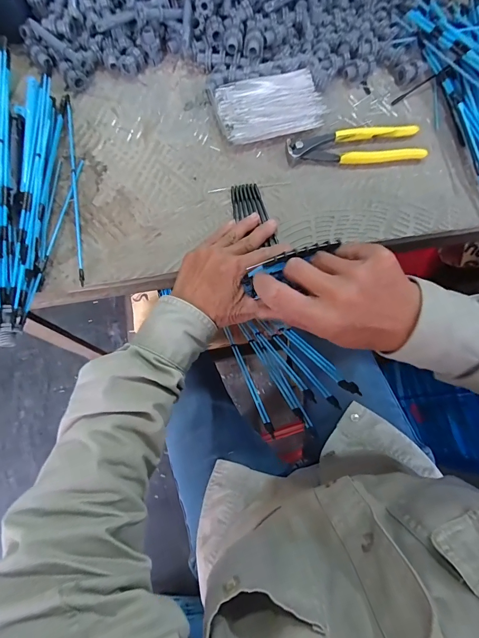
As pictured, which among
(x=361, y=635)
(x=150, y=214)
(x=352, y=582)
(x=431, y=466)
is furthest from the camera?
(x=431, y=466)

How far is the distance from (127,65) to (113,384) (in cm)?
41.6

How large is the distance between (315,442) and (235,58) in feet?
1.81

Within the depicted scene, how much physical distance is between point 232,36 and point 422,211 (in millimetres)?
316

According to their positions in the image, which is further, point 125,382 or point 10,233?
point 10,233

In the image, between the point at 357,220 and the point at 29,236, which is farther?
the point at 357,220

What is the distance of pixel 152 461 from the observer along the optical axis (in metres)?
0.29

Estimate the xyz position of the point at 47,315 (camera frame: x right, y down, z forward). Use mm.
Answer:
(-590, -11, 1064)

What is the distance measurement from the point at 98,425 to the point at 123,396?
27 millimetres

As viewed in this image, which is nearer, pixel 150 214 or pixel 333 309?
pixel 333 309

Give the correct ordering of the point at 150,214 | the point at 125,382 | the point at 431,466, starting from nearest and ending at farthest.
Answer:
the point at 125,382, the point at 150,214, the point at 431,466

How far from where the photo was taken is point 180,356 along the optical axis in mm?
314

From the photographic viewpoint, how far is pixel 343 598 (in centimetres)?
21.1

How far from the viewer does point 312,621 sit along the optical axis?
0.19 metres

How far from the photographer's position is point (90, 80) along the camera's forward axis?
0.45 m

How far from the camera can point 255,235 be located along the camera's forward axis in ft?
1.21

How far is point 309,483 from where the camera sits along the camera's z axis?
41.7cm

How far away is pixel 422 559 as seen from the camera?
225 millimetres

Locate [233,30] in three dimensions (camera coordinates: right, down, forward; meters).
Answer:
(-0.008, -0.360, 0.431)

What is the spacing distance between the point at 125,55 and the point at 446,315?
0.49m

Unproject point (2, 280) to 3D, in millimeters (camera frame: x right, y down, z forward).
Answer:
(-226, -37, 329)

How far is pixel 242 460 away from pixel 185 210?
1.151 feet

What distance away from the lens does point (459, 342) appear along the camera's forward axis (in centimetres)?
25.4
